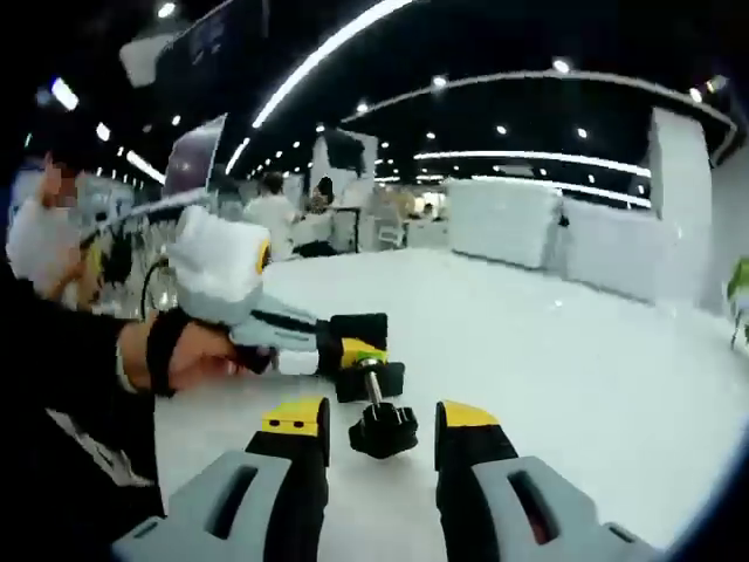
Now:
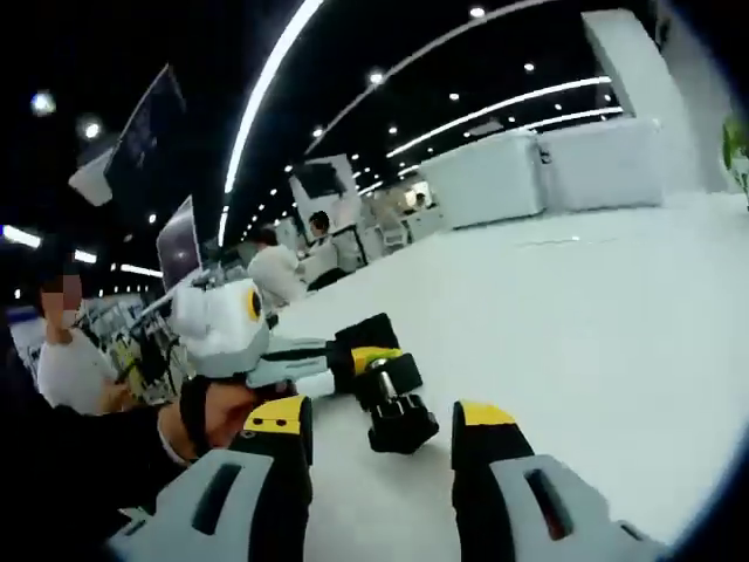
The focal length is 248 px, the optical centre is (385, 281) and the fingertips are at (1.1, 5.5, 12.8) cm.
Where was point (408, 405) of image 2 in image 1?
[403, 417]
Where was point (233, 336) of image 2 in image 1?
[232, 282]
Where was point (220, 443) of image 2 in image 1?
[182, 386]
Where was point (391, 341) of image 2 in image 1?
[381, 341]
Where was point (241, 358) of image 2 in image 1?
[234, 310]
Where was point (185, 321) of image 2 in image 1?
[187, 247]
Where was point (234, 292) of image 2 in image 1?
[249, 238]
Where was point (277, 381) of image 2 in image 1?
[261, 345]
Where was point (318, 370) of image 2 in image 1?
[307, 348]
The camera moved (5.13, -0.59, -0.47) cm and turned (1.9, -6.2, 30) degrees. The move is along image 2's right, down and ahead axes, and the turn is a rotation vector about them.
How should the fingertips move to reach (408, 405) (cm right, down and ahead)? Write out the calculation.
In image 1: (403, 417)
Lens distortion: too large to triangulate
Depth: about 11.3 cm
Right of the camera: about 1.1 cm
Down from the camera: about 6.2 cm
Offset = (right, down, depth) - fingertips = (1.1, 6.2, 11.3) - (1.1, 5.5, 12.8) = (0.0, 0.7, -1.5) cm
Would closing now pinch that exact spot? yes
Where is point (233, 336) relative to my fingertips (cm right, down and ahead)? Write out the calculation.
In image 1: (232, 282)
Lens distortion: too large to triangulate
Depth: about 15.5 cm
Right of the camera: about -11.3 cm
Down from the camera: about 4.1 cm
Offset = (right, down, depth) - fingertips = (-11.3, 4.1, 15.5) - (1.1, 5.5, 12.8) = (-12.4, -1.4, 2.7) cm
Would closing now pinch that exact spot? no
